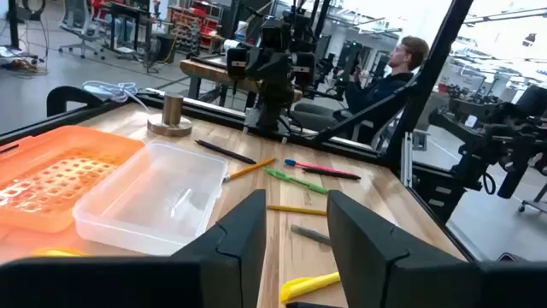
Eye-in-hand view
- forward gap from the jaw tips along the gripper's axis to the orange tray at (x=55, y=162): 0.274 m.
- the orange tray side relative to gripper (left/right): Left.
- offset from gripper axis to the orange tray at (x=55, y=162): 0.331 m to the left, 0.090 m down.
